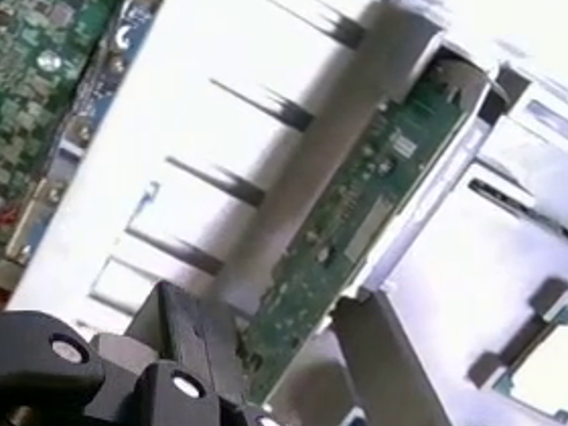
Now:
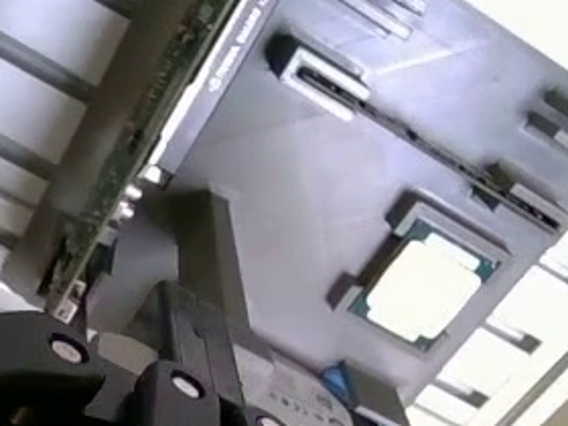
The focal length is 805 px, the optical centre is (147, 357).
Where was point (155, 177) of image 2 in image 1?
[353, 294]
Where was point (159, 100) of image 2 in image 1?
[355, 221]
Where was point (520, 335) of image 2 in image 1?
out of view
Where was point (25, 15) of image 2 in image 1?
[207, 131]
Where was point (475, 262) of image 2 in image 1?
out of view
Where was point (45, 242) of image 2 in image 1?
hidden
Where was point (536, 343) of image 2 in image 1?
out of view
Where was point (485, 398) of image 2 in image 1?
out of view
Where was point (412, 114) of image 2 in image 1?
out of view
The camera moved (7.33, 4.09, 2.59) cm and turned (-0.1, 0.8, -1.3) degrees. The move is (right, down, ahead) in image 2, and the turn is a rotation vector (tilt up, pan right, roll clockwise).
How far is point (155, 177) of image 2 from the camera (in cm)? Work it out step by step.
In image 1: (353, 294)
Lens distortion: small
Without the rotation = (353, 294) rotated by (0.1, -0.8, 1.3) degrees = (342, 297)
Disparity in x = 342 − 155 = 187 px
Pixels from centre = 342 − 147 = 195 px
Depth = (focal length × move right − pixels from centre × move ahead) ÷ disparity = (805 × 7.33 − 195 × 2.59) ÷ 187 = (5900.65 − 505.05) ÷ 187 = 5395.6 ÷ 187 = 28.9 cm
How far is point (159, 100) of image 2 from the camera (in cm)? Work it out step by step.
In image 1: (355, 221)
Lens distortion: small
Without the rotation = (355, 221) rotated by (0.1, -0.8, 1.3) degrees = (346, 225)
Disparity in x = 346 − 159 = 187 px
Pixels from centre = 346 − 147 = 199 px
Depth = (focal length × move right − pixels from centre × move ahead) ÷ disparity = (805 × 7.33 − 199 × 2.59) ÷ 187 = (5900.65 − 515.41) ÷ 187 = 5385.24 ÷ 187 = 28.8 cm
